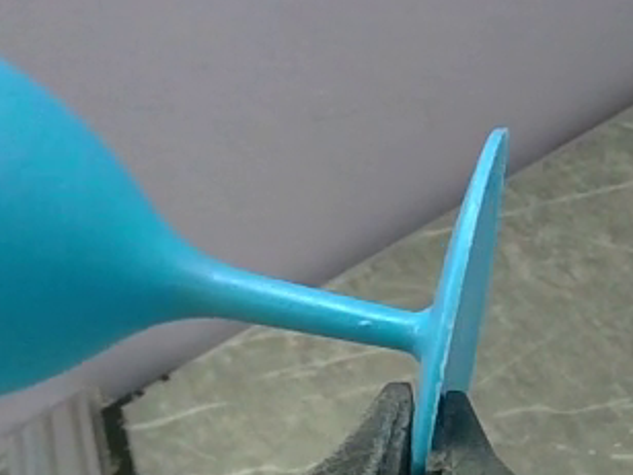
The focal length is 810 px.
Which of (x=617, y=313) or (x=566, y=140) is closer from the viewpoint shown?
(x=617, y=313)

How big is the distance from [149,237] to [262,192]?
612 millimetres

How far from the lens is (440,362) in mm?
124

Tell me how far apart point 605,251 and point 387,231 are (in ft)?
0.768

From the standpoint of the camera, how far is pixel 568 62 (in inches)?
30.67

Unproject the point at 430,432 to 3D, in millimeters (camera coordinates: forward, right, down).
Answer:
(119, 17, 29)

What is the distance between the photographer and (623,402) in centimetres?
59.1

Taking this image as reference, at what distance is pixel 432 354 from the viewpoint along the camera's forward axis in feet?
0.410

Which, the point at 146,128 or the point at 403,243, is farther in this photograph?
the point at 403,243

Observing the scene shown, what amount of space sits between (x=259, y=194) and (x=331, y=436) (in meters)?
0.230

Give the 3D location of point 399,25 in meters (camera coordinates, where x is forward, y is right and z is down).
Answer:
(0.706, 0.073, -0.180)

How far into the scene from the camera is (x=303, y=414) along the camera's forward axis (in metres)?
0.718

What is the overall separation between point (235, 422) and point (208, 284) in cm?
61.8

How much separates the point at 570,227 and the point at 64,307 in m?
0.642

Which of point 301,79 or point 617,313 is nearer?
point 617,313

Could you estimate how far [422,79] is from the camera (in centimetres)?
74.3

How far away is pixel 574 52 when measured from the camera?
0.775 meters

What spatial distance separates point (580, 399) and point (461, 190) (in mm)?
293

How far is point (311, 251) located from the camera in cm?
82.3

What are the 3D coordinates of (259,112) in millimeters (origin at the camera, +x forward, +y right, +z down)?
(715, -45, -105)

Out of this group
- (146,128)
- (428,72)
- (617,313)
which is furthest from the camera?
(428,72)

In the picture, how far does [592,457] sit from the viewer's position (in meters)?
0.574

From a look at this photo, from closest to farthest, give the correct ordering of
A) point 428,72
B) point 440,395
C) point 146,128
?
point 440,395 → point 146,128 → point 428,72
